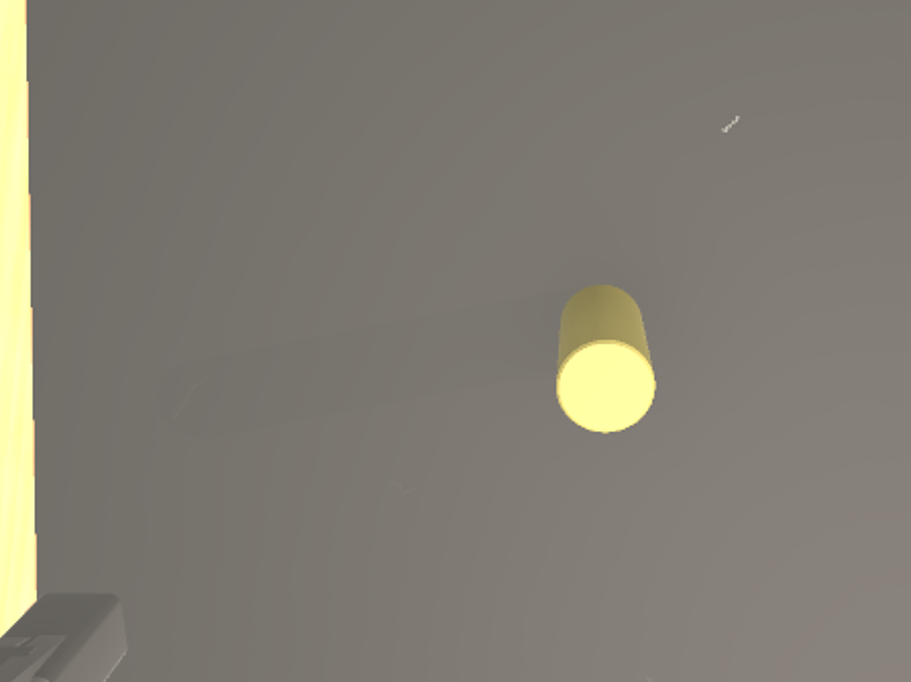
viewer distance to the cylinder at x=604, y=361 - 8.5 in
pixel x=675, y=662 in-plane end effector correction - right by 1.1 in, then down by 4.9 in
